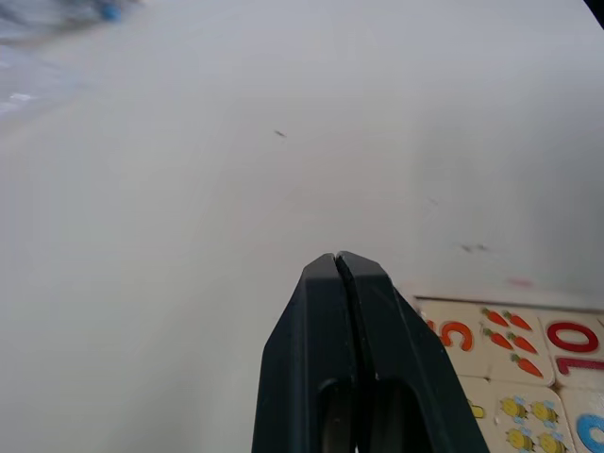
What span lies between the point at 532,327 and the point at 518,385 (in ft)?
0.10

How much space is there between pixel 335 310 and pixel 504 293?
15.7cm

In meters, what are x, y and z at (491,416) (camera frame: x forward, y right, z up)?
(0.150, 0.077, -0.078)

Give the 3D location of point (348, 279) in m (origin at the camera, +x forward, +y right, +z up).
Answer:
(0.078, 0.010, -0.011)

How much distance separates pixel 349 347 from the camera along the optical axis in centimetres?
6.1

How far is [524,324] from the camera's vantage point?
0.576ft

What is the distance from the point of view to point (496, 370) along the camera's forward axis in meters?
0.16

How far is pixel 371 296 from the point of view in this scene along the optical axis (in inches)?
2.81

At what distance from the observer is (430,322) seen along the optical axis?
0.18m

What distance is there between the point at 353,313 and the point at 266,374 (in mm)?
19

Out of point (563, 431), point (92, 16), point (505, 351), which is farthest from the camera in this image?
point (92, 16)

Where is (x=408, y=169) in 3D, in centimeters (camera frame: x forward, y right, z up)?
(25.9, 7.4, 3.9)

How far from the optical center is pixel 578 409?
0.15 m

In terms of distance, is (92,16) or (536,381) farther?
(92,16)

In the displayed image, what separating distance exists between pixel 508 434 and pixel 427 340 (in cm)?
11.7

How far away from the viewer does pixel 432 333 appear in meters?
0.07

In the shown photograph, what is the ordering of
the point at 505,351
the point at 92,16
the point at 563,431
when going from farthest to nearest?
1. the point at 92,16
2. the point at 505,351
3. the point at 563,431

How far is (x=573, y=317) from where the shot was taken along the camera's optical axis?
17.7 cm

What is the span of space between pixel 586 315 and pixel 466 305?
2.17 inches

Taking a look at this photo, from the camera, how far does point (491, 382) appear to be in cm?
15.9

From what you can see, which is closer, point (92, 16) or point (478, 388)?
point (478, 388)

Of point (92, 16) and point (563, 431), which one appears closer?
point (563, 431)

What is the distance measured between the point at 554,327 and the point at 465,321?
4.0 cm
